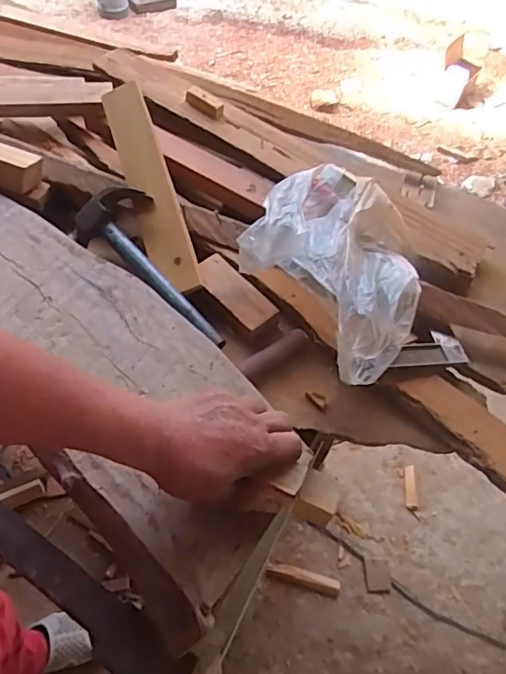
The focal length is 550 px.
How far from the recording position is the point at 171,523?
1.415ft

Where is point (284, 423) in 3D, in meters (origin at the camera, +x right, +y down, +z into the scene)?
(0.025, 0.068, 0.446)

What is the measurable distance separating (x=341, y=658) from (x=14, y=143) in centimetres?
105.1

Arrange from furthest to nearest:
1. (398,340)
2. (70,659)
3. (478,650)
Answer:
1. (478,650)
2. (70,659)
3. (398,340)

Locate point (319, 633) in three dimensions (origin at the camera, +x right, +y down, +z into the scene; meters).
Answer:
(0.124, 0.562, 1.103)

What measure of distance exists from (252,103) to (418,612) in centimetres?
100.1

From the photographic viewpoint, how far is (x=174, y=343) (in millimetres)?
526

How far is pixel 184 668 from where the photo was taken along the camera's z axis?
0.454 meters

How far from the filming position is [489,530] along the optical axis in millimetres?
1245

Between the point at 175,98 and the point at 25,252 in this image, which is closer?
the point at 25,252

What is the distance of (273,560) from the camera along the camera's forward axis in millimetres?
1154

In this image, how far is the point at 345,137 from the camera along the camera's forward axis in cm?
75.3

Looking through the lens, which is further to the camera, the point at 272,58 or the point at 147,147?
the point at 272,58

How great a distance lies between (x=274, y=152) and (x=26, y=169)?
319mm

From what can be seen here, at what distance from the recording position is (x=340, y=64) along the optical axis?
2.532 meters

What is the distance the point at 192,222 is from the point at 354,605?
85.9cm

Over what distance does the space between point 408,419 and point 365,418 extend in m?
0.042

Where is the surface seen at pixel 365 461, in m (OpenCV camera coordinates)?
(0.256, 0.282, 1.291)

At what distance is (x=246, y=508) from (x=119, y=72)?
0.679m

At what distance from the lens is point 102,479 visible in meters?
0.443

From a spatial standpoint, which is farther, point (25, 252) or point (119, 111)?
point (119, 111)

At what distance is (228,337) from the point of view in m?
0.608

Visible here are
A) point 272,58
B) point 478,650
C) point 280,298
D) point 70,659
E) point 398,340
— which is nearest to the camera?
point 398,340
